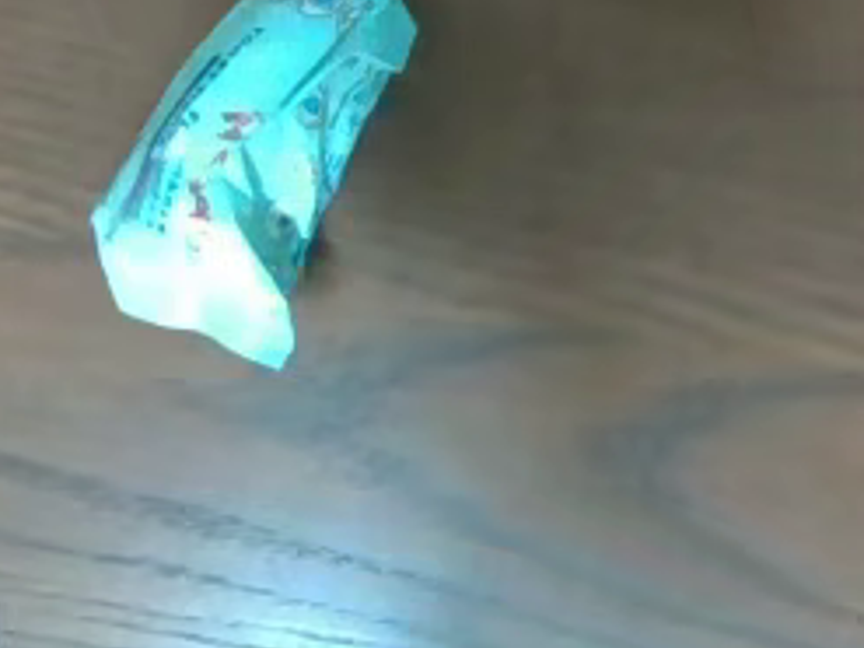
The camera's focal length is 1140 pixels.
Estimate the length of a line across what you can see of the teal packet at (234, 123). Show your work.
Actual size ≈ 5.3 cm
Edges: (166, 97), (345, 167)
Size in pixels = sqrt((345 - 166)^2 + (167 - 97)^2) = 192 px
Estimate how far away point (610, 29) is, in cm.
34.8
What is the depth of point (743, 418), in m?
0.338
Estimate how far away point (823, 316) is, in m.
0.343
